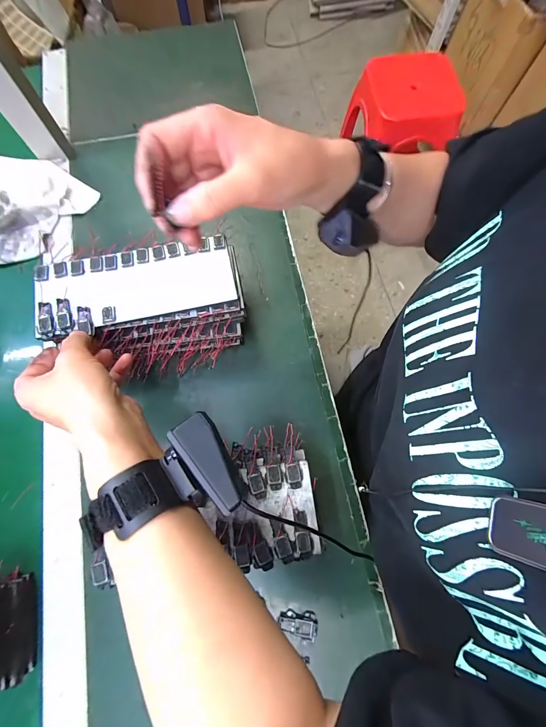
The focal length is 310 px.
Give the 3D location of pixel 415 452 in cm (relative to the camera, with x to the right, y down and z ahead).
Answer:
(10.0, 6.2, 21.7)

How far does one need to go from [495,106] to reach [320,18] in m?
1.130

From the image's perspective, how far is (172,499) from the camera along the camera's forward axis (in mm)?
200

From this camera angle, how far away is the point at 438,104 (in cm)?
89.9

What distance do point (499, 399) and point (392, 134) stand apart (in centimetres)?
107.1

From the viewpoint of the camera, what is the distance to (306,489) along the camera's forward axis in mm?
290

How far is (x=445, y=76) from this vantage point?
0.909m

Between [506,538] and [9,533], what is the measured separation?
1.688 feet

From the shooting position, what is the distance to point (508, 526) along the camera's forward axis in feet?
0.475

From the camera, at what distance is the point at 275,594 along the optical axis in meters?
0.314

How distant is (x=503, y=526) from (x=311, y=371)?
0.251m

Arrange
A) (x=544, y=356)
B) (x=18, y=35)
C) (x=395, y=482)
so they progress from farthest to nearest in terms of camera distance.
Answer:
(x=18, y=35), (x=395, y=482), (x=544, y=356)

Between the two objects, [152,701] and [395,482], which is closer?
[152,701]

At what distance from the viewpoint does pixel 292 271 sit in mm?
418

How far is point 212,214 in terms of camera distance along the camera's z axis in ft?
0.668

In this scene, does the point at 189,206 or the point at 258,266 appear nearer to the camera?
the point at 189,206

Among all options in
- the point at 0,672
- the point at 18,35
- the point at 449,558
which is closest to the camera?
the point at 449,558

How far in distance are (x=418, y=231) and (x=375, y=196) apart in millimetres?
100

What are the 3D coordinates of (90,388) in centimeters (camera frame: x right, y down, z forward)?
(-13.1, 1.8, 22.2)

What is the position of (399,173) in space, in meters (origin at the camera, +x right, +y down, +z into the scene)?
(0.128, -0.192, 0.313)

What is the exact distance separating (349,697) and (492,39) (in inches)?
58.54

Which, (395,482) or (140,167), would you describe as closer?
(140,167)

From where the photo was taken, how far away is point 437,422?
200 millimetres
